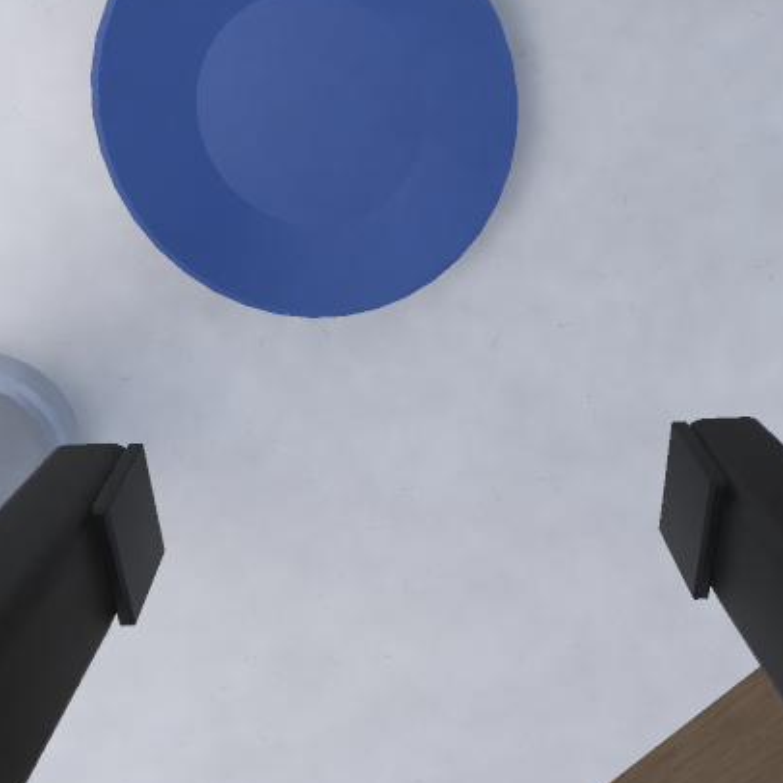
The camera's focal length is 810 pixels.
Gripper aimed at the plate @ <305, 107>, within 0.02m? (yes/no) no
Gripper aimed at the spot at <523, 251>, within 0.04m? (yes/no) no
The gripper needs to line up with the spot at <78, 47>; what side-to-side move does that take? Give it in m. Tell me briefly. Roughly 0.138m to the left.
